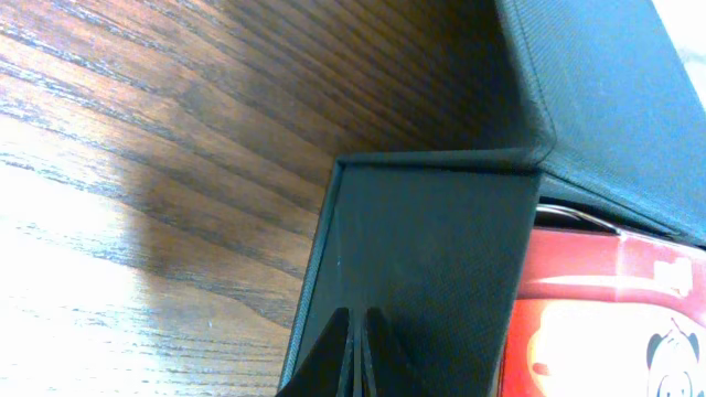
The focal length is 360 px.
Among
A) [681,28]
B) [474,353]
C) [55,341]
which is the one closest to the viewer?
[474,353]

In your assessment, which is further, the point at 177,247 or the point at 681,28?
the point at 681,28

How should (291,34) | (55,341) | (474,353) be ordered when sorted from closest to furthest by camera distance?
(474,353) → (55,341) → (291,34)

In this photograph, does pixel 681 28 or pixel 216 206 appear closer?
pixel 216 206

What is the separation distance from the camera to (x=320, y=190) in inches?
5.31

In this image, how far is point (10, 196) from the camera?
0.091 metres

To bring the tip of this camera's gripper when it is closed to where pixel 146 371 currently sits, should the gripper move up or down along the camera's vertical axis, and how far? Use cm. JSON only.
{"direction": "down", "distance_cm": 2.0}

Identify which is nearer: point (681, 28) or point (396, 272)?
point (396, 272)

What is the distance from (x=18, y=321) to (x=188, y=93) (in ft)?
0.252

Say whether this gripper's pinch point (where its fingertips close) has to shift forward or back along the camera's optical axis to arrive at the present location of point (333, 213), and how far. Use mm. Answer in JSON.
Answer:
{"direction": "forward", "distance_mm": 40}

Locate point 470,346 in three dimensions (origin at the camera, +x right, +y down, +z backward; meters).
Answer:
(0.024, 0.031, -0.076)

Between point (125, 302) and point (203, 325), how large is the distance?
0.081 ft

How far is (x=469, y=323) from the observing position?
7.7 cm

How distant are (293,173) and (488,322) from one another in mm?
82

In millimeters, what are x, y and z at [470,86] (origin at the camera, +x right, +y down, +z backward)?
(54, -53, -168)

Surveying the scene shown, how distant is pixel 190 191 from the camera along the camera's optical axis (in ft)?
0.367

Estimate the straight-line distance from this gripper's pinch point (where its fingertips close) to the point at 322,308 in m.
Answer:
0.034

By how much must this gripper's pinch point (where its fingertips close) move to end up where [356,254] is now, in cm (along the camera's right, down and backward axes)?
(0.1, -1.6, -2.3)

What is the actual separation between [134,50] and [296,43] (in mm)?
49

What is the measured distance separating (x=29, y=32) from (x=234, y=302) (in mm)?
94

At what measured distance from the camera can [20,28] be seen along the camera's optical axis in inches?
3.48

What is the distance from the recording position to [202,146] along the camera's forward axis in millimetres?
112

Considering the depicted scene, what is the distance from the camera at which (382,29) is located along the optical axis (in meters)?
0.140

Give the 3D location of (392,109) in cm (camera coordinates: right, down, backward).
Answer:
(1.5, -3.7, -14.7)

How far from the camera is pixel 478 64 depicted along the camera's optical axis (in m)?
0.169

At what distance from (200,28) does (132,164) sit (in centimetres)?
4.6

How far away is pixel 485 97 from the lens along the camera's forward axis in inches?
6.83
